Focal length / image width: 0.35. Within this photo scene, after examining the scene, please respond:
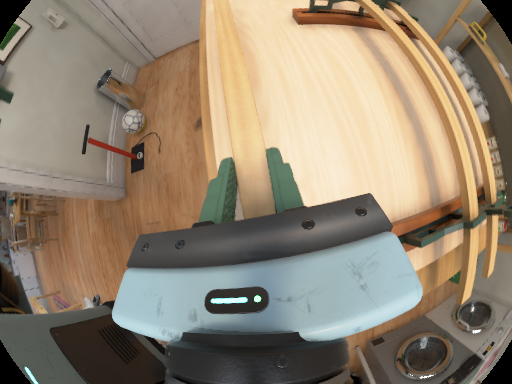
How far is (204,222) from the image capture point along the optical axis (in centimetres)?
8.6

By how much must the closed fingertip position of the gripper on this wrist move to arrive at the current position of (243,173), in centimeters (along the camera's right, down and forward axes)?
(-0.6, 1.0, -0.6)

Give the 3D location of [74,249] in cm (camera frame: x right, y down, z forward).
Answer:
(-234.8, 74.4, 135.1)

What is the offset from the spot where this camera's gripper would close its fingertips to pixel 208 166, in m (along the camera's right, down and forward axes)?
(-0.062, -0.010, 0.089)

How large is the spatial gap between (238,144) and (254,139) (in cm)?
1.4

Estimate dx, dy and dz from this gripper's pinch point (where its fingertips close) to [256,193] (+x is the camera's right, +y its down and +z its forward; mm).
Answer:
(4, 26, -9)

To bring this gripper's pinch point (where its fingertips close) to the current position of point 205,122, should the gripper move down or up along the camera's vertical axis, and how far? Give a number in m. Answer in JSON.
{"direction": "up", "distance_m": 0.079}

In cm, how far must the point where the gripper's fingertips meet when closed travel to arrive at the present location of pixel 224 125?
10.9

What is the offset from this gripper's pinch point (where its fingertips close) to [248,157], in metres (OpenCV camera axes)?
(-0.002, -0.003, -0.005)

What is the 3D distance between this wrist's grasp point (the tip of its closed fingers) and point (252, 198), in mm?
32

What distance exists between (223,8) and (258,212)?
1.087 ft

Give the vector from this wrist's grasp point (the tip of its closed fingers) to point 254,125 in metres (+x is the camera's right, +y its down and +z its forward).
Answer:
(0.002, -0.033, -0.003)

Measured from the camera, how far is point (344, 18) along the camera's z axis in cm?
20.1

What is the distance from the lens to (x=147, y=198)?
120.1cm

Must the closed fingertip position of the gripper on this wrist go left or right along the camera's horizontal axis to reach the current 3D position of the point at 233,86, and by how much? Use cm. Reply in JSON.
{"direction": "left", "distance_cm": 1.9}

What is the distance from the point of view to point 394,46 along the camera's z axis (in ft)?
0.66

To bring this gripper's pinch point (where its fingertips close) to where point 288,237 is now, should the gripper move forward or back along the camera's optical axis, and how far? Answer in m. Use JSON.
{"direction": "back", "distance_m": 0.093}

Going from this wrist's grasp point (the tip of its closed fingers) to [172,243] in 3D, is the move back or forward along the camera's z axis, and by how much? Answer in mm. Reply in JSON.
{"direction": "back", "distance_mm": 84}

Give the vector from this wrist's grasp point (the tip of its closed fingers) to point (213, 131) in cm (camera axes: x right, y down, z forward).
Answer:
(-5.5, -5.8, 8.0)
